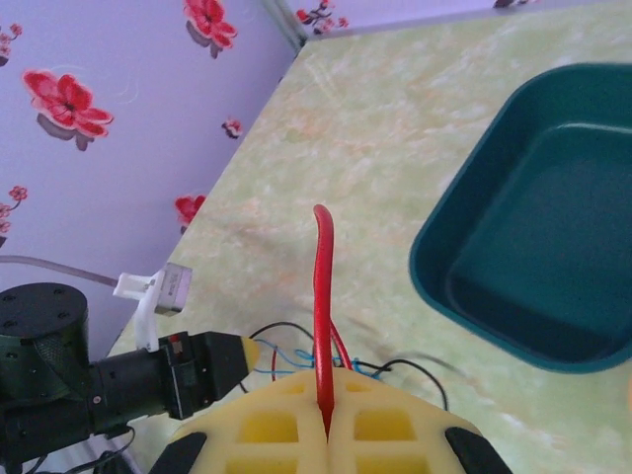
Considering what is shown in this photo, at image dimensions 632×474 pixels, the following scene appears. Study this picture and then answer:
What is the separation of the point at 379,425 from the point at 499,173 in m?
0.344

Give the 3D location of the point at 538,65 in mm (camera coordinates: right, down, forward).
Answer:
(243, -190, 421)

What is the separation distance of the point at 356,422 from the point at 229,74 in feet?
2.433

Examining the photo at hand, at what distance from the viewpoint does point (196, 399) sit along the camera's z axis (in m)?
0.315

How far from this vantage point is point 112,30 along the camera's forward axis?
0.561m

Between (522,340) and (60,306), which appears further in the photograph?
(522,340)

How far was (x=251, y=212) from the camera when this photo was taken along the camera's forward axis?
22.39 inches

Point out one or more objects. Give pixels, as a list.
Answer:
- red cable (322, 286)

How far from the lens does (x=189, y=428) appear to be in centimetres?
6.6

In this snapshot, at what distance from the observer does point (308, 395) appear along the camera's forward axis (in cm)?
7.7

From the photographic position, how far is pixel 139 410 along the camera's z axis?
0.983 ft

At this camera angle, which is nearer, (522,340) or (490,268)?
(522,340)

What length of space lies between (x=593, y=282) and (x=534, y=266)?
4.3 cm

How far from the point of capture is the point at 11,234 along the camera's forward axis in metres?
0.536

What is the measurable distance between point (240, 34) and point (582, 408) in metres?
0.735

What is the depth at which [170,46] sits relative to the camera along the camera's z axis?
62.3cm

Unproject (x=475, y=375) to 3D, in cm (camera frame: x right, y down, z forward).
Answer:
(12.8, 11.3, 31.3)

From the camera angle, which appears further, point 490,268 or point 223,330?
point 223,330
